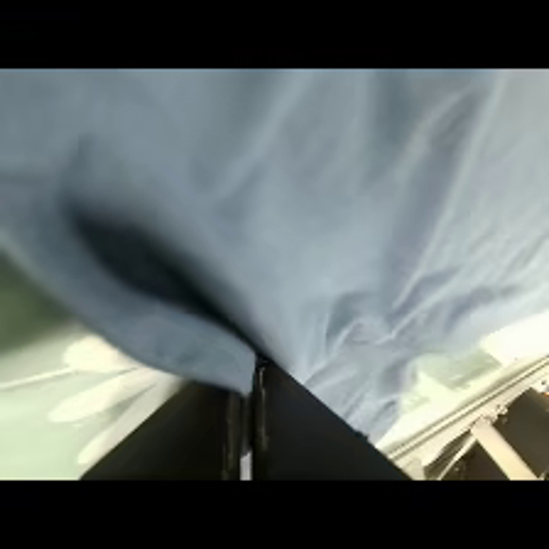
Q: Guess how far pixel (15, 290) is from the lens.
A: 126 mm
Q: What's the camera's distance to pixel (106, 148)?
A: 116 mm
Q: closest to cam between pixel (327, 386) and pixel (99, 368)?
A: pixel (99, 368)
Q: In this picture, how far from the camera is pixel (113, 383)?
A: 171 mm
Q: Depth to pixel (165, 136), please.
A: 123 mm
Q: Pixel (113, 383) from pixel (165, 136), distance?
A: 80 mm
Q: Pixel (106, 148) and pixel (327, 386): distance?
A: 183 mm
